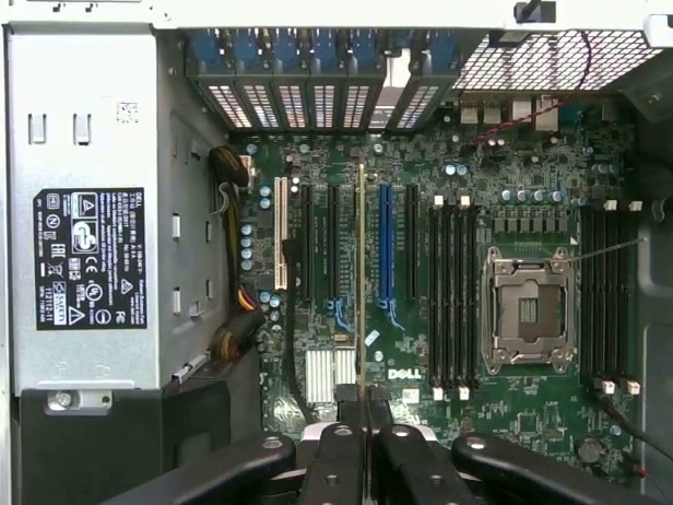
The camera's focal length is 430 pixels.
Looking through the camera, point (394, 131) is about 345 mm away.
Looking through the camera, the board at (516, 419) is about 346 mm away.
Looking through the camera, the processor socket at (524, 313) is about 345 mm away.
Looking through the camera, point (119, 178) is about 196 mm away.
Looking through the camera, point (257, 60) is about 229 mm away.
